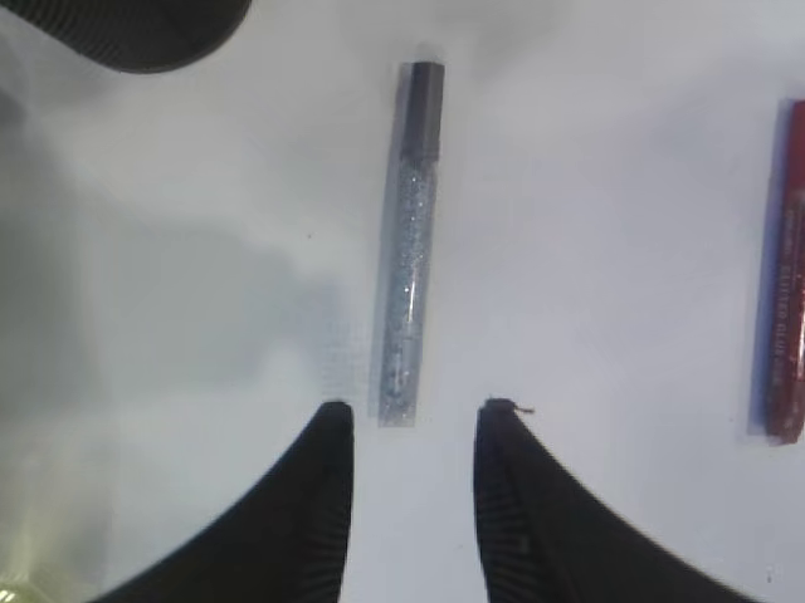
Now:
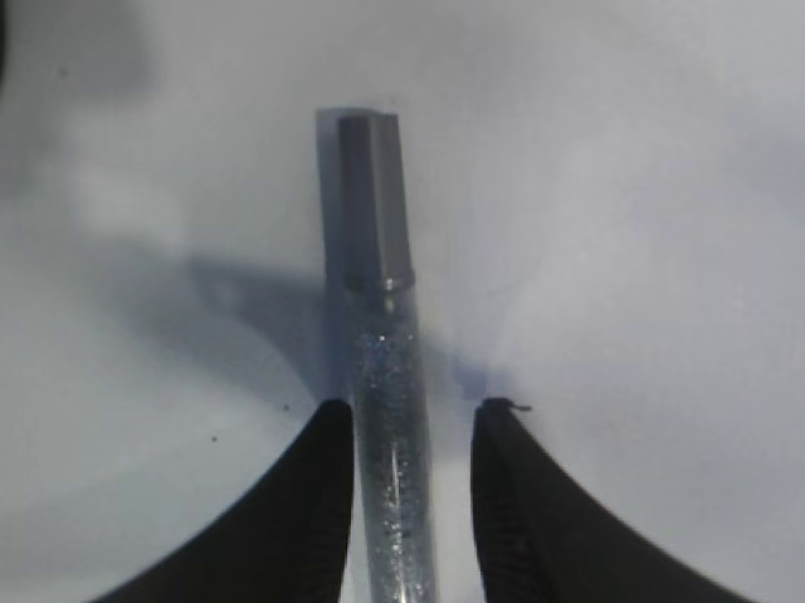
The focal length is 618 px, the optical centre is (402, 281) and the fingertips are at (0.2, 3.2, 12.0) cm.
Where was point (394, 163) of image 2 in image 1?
[439, 91]
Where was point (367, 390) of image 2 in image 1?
[404, 211]
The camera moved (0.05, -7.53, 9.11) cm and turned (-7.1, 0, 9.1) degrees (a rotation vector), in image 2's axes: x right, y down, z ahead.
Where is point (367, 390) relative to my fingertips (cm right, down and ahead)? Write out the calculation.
Same point in image 1: (404, 211)
Lens distortion: small
Without the rotation = (404, 211) rotated by (7.1, 0, -9.1) degrees = (387, 133)
Shift in y = 133 - 390 = -257 px
Pixels from centre = 133 - 281 = -148 px
Depth = (focal length × move down - pixels from centre × move ahead) / shift = (618 × (-7.53) - (-148) × 9.11) / (-257) = (-4653.54 - (-1348.28)) / (-257) = -3305.26 / (-257) = 12.9 cm
Right of the camera = (x - centre x) × depth / focal length = (367 - 402) × 12.9 / 618 = -0.7 cm
Down from the camera = (y - centre y) × depth / focal length = (390 - 281) × 12.9 / 618 = 2.3 cm
From the fingertips = (right, down, depth) - fingertips = (-0.7, 2.3, 12.9) - (0.2, 3.2, 12.0) = (-0.9, -0.9, 0.9) cm
Is that point where the fingertips would close? maybe
